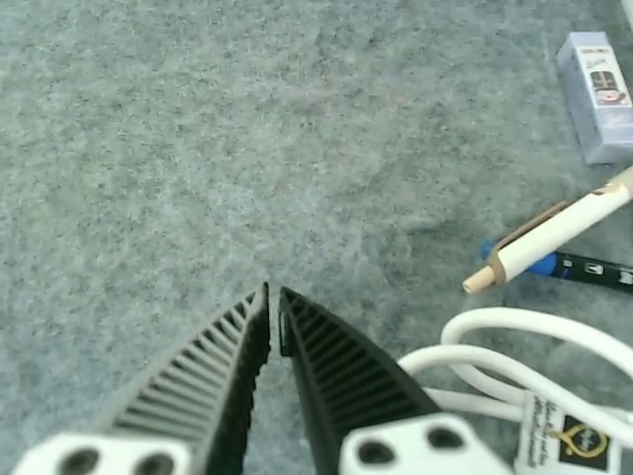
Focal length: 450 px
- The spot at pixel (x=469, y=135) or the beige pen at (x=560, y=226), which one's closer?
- The beige pen at (x=560, y=226) is closer.
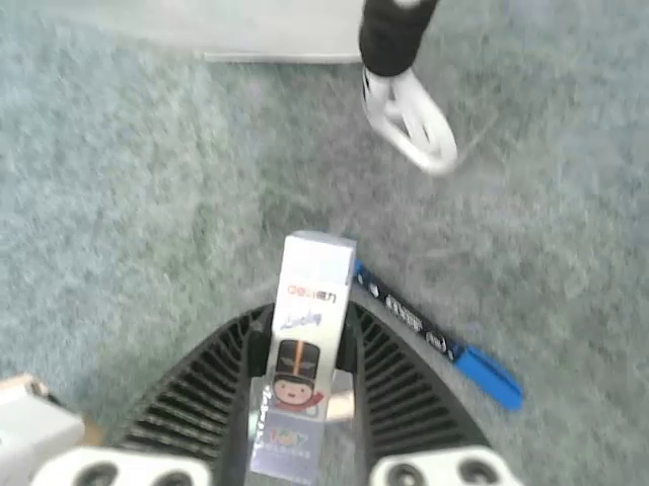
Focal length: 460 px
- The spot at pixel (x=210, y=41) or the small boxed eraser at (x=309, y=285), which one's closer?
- The small boxed eraser at (x=309, y=285) is closer.
